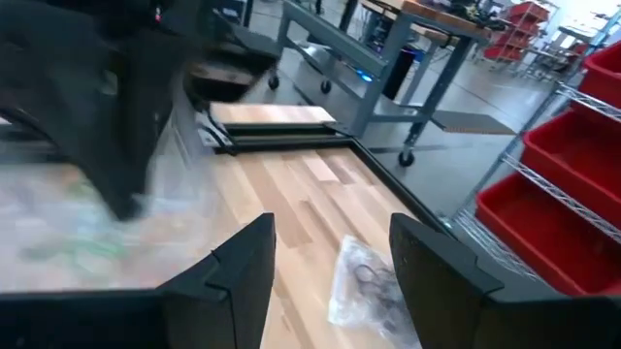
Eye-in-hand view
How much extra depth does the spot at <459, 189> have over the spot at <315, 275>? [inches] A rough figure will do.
72

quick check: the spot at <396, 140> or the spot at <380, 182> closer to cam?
spot at <380, 182>

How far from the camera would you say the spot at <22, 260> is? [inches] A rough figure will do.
12

